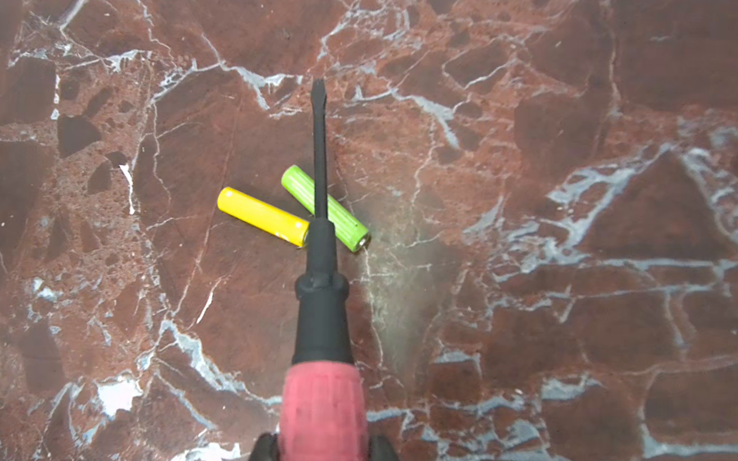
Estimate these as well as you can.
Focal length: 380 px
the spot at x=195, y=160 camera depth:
6.9 in.
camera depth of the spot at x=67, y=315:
6.4 in.
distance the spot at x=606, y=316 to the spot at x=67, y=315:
8.8 in.
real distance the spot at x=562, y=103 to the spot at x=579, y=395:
4.1 in.
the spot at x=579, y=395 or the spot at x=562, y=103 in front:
The spot at x=579, y=395.
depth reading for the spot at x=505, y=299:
5.8 in.
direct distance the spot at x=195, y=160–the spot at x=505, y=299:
5.8 in.
